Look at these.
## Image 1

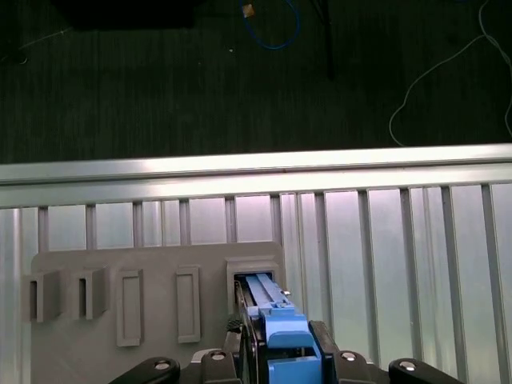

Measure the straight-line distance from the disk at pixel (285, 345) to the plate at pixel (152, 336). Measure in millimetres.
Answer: ~177 millimeters.
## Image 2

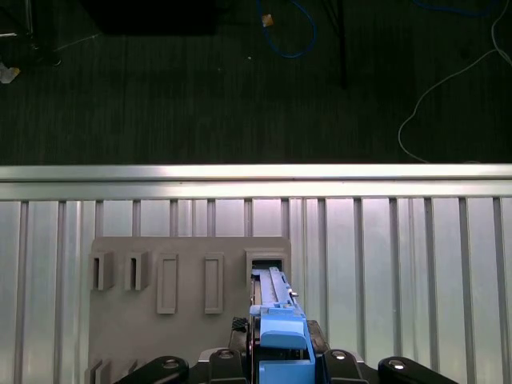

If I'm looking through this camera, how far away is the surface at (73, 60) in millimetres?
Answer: ~1175 millimeters.
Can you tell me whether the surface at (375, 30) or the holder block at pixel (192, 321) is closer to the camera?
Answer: The holder block at pixel (192, 321).
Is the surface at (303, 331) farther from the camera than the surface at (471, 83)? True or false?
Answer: False.
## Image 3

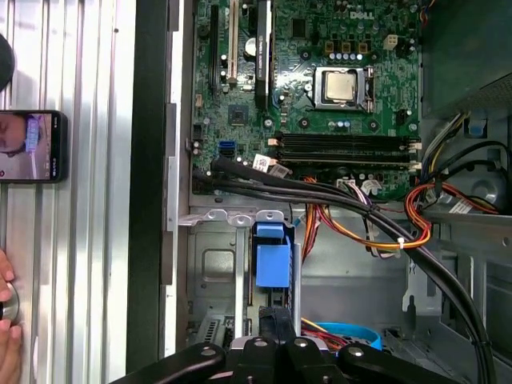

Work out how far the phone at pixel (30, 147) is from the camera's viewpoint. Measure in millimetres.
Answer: ~339 millimeters.
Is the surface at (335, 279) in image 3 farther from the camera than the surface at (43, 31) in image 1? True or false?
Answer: False.
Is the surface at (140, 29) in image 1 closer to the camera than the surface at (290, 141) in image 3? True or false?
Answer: False.
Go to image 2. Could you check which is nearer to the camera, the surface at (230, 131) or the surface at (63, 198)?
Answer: The surface at (63, 198).
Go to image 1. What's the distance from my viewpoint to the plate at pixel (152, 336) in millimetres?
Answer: ~256 millimeters.
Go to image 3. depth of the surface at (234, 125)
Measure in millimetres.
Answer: ~338 millimeters.
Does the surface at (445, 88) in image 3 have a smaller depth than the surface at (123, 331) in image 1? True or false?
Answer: False.
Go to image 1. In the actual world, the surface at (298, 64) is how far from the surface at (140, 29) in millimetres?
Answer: ~567 millimeters.
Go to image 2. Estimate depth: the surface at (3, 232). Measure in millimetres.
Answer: ~330 millimeters.
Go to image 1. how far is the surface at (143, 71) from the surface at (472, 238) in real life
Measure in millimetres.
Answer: ~1091 millimeters.
